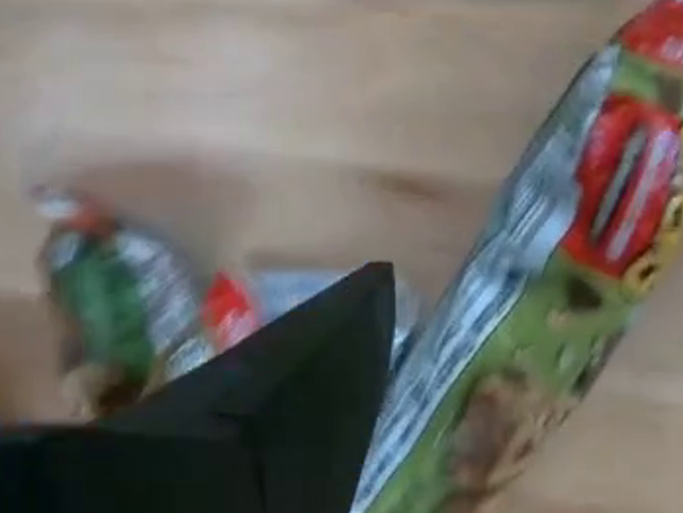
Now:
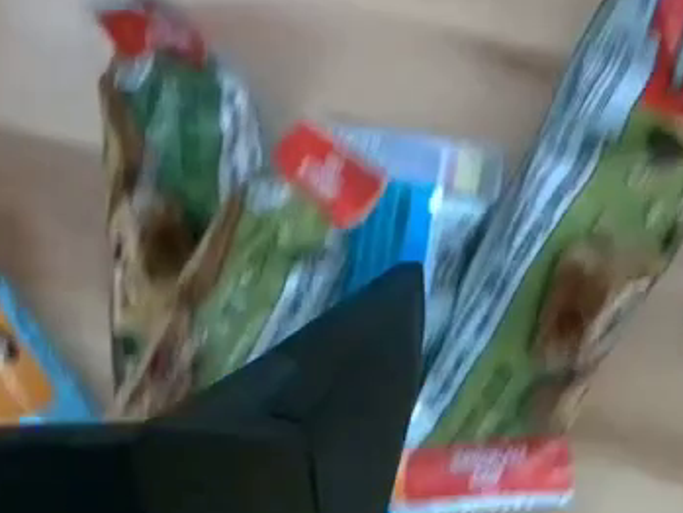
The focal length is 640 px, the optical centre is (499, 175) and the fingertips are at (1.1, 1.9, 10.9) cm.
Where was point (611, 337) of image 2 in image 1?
[530, 460]
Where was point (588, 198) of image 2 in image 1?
[509, 328]
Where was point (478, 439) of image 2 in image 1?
out of view
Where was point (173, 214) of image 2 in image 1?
[113, 378]
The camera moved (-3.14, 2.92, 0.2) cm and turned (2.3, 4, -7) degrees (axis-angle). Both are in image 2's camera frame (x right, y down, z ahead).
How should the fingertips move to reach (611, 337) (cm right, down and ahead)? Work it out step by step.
Match in image 1: (530, 460)
Lens distortion: small
With the camera's turn undone = (530, 460) rotated by (-2.3, -4, 7) degrees = (448, 491)
Parallax in x = 448 − 611 = -163 px
Pixels from centre = 448 − 499 = -51 px
Depth = (focal length × move right − pixels from centre × move ahead) / parallax = (640 × (-3.14) − (-51) × 0.2) / (-163) = (-2009.6 − (-10.2)) / (-163) = -1999.4 / (-163) = 12.3 cm
Right of the camera = (x − centre x) × depth / focal length = (611 − 499) × 12.3 / 640 = 2.2 cm
Down from the camera = (y − centre y) × depth / focal length = (337 − 175) × 12.3 / 640 = 3.1 cm
From the fingertips = (right, down, depth) − fingertips = (2.2, 3.1, 12.3) − (1.1, 1.9, 10.9) = (1.1, 1.2, 1.4) cm
Between the fingers? maybe
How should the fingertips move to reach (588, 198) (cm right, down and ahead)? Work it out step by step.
Match in image 1: (509, 328)
Lens distortion: small
With the camera's turn undone = (509, 328) rotated by (-2.3, -4, 7) degrees = (444, 353)
Parallax in y = 353 − 198 = 155 px
Pixels from centre = 353 − 175 = 178 px
Depth = (focal length × move down − pixels from centre × move ahead) / parallax = (640 × 2.92 − 178 × 0.2) / 155 = (1868.8 − 35.6) / 155 = 1833.2 / 155 = 11.8 cm
Right of the camera = (x − centre x) × depth / focal length = (588 − 499) × 11.8 / 640 = 1.6 cm
Down from the camera = (y − centre y) × depth / focal length = (198 − 175) × 11.8 / 640 = 0.4 cm
From the fingertips = (right, down, depth) − fingertips = (1.6, 0.4, 11.8) − (1.1, 1.9, 10.9) = (0.5, -1.5, 0.9) cm
Between the fingers? maybe
